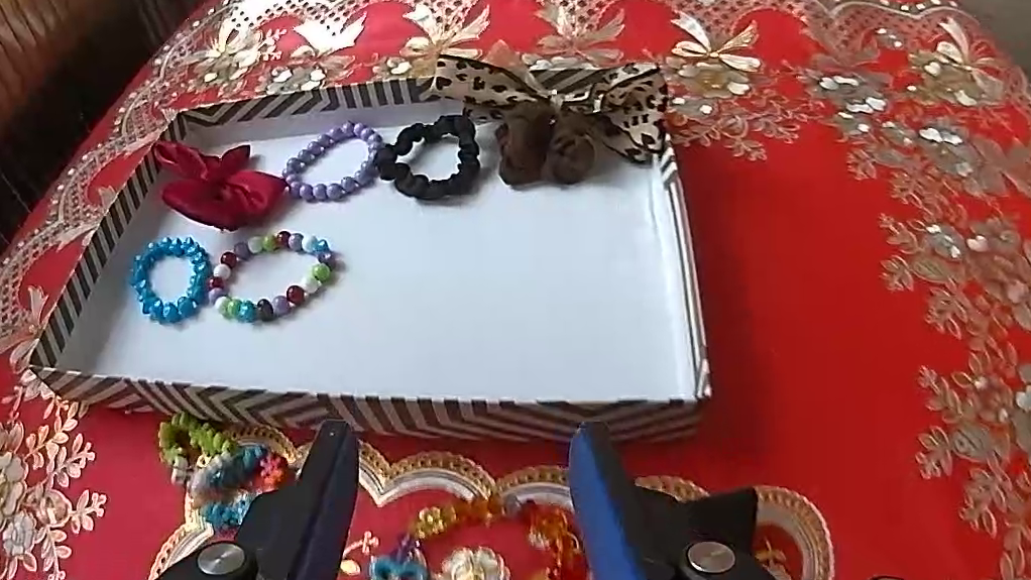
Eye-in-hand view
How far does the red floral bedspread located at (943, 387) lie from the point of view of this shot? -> 22.2 cm
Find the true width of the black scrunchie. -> 6.0 cm
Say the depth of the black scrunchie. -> 37.2 cm
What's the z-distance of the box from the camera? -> 29.1 cm
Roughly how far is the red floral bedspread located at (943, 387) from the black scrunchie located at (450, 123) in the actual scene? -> 31.2 cm
